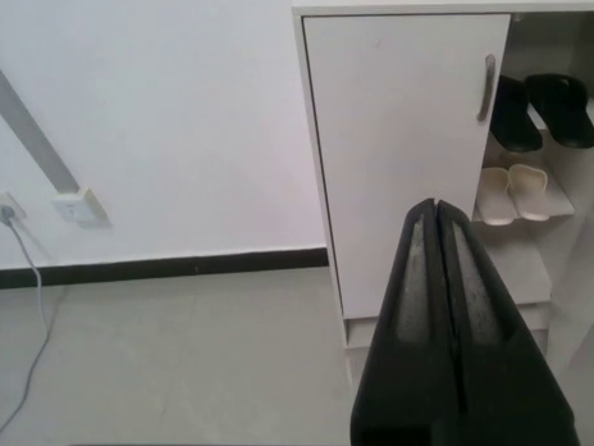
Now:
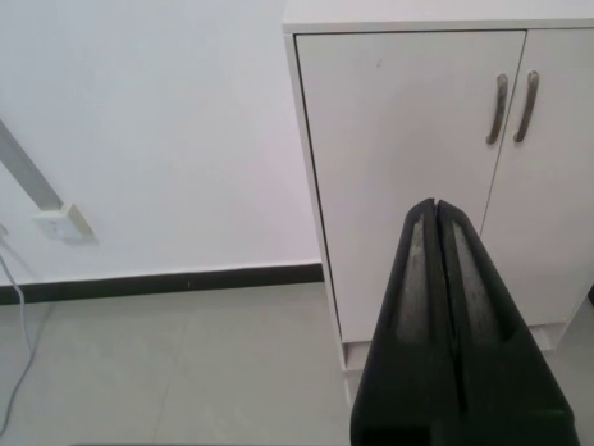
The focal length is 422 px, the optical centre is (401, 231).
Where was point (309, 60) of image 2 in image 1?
[316, 43]
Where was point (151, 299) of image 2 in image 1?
[161, 282]
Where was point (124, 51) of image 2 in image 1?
[141, 41]
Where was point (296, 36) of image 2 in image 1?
[304, 18]
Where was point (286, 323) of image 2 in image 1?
[290, 305]
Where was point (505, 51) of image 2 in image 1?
[492, 34]
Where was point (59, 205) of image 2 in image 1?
[76, 189]
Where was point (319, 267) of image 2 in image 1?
[324, 251]
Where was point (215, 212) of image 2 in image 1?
[223, 196]
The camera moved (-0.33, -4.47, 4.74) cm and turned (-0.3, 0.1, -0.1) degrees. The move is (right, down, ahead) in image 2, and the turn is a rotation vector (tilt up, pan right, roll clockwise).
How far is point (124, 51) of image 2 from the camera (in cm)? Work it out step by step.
Same point in image 1: (141, 41)
Lens distortion: small
Without the rotation = (141, 41) rotated by (0.3, -0.1, 0.1) degrees = (140, 38)
Parallax in x = 140 - 124 = 16 px
Pixels from centre = 140 - 401 = -261 px
Depth = (focal length * move right - pixels from centre * move ahead) / parallax = (422 * (-0.33) - (-261) * 4.74) / 16 = (-139.26 - (-1237.14)) / 16 = 1097.88 / 16 = 68.6 cm
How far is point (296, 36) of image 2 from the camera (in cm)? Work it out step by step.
Same point in image 1: (304, 18)
Lens distortion: small
Without the rotation = (304, 18) rotated by (0.3, -0.1, 0.1) degrees = (303, 15)
Parallax in y = 15 - 36 = -21 px
Pixels from centre = 15 - 231 = -216 px
Depth = (focal length * move down - pixels from centre * move ahead) / parallax = (422 * (-4.47) - (-216) * 4.74) / (-21) = (-1886.34 - (-1023.84)) / (-21) = -862.5 / (-21) = 41.1 cm
